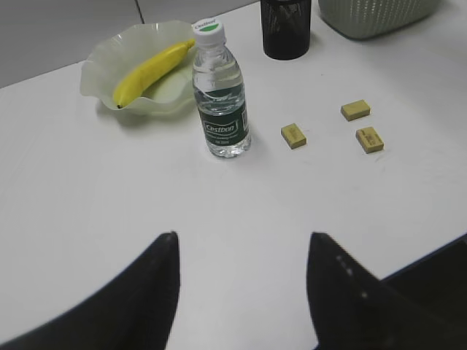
How far vertically does the bottle sit from the gripper's forward line, in the gripper's own frame? (in cm)
Up: 2.1 cm

What's the z-distance of the small olive-yellow eraser at (357, 109) from the camera? (in cm)
Roughly 47.9 cm

Tell me the sideways offset of the small olive-yellow eraser at (357, 109) relative to the end effector. (in cm)
Right: 16.0 cm

